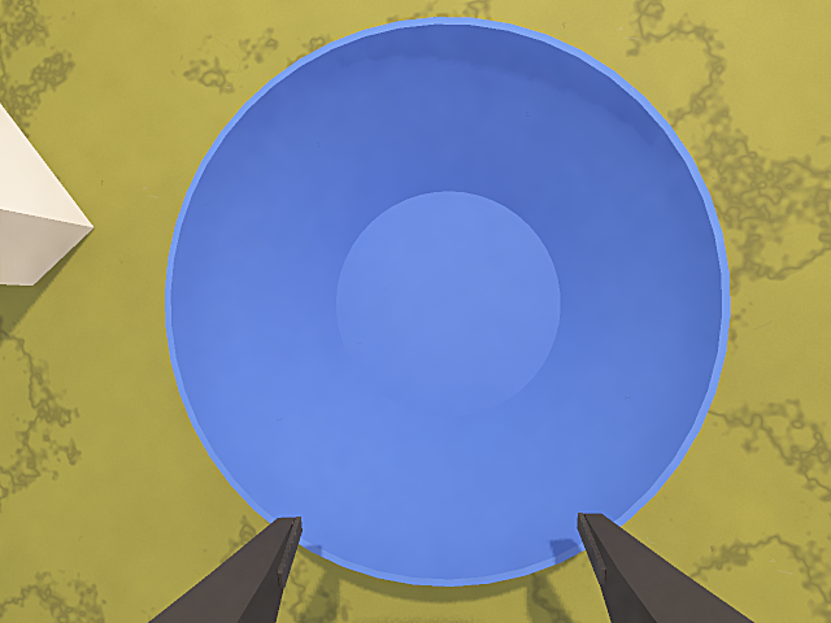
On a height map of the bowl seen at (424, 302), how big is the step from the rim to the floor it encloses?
About 0.058 meters

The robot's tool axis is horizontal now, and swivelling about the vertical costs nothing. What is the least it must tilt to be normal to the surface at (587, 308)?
About 42°

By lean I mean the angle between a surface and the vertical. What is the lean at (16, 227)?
About 0°

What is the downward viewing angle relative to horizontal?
About 81°

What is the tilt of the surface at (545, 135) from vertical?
About 36°

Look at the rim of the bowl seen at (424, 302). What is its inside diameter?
About 0.172 meters

